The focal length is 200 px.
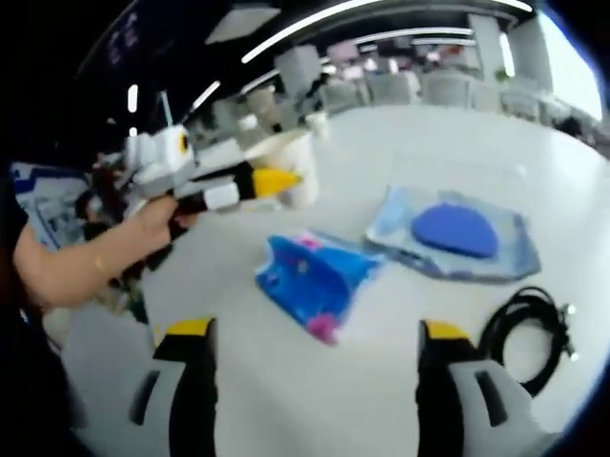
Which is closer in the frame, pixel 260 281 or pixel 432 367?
pixel 432 367

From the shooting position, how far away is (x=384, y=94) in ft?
6.008

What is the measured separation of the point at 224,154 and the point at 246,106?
14.815ft

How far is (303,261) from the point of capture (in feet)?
0.734

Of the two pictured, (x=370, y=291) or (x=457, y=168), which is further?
(x=457, y=168)

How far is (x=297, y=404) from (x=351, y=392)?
48mm

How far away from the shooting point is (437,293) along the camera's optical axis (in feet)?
0.533

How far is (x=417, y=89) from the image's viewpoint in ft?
5.641

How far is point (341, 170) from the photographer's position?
1.343 feet

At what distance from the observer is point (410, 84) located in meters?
1.523

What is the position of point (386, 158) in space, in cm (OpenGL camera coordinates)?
(15.5, 15.7, -39.1)

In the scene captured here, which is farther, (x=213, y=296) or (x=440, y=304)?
(x=213, y=296)

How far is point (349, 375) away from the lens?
138mm

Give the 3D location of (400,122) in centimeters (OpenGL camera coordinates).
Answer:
(29.3, 36.9, -56.2)

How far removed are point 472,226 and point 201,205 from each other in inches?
11.63

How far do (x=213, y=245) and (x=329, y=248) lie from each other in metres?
0.246

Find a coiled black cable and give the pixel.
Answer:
[529, 328]

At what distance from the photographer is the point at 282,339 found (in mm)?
184
